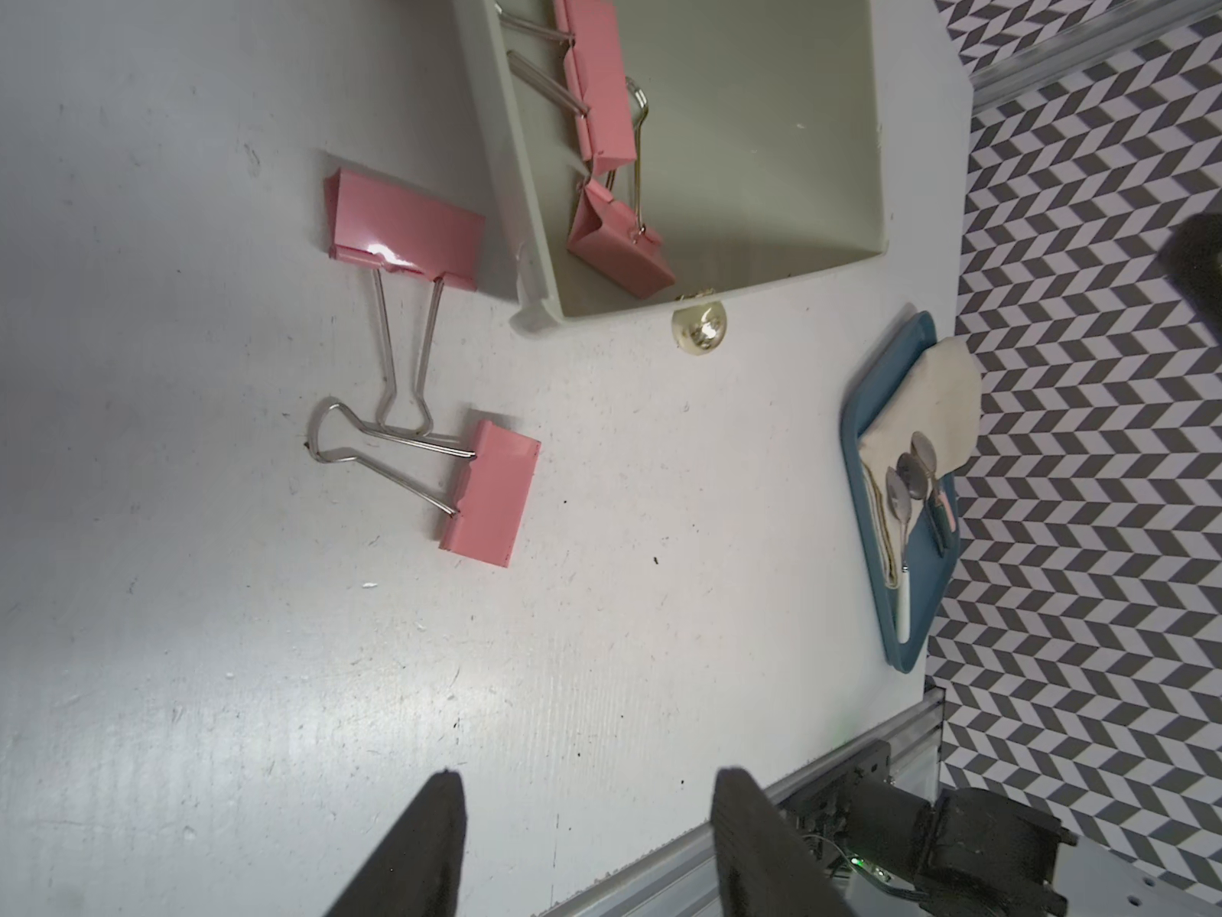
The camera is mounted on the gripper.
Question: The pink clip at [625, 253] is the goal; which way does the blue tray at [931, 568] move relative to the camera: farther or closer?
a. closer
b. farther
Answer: a

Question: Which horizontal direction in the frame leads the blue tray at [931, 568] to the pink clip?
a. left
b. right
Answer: a

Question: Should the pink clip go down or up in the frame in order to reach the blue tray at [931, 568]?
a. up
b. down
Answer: b

